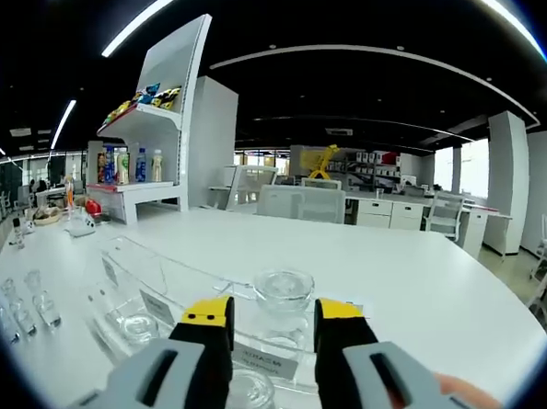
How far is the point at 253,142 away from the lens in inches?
223.90

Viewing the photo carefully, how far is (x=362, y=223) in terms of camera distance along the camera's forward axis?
2.018 m

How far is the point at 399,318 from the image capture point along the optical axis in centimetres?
23.8

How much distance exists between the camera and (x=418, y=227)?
5.845 ft

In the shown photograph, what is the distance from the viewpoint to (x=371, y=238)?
67.1 centimetres

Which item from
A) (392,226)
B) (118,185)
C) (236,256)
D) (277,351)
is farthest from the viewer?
(392,226)

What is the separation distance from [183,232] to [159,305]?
576mm

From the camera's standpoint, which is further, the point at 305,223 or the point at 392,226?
the point at 392,226

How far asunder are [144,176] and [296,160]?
16.189 ft

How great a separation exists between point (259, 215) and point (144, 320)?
3.030ft

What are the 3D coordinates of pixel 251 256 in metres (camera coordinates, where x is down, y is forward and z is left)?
(0.141, 0.507, 0.058)

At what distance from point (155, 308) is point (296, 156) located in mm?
5689

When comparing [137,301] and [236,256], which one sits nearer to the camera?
[137,301]

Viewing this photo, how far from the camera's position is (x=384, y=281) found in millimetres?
365

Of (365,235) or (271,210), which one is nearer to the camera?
(365,235)

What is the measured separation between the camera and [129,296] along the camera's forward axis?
0.163 metres

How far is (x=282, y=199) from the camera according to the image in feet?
3.333

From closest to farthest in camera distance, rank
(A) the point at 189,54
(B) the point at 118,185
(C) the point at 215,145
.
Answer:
(B) the point at 118,185 → (A) the point at 189,54 → (C) the point at 215,145

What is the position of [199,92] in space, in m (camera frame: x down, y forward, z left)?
(-1.781, 2.545, 1.175)

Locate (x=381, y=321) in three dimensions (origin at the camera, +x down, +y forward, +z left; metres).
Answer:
(0.193, 0.241, -0.178)

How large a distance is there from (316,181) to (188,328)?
207.1cm

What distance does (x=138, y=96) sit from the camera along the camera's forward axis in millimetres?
678

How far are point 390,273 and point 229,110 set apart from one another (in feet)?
11.754
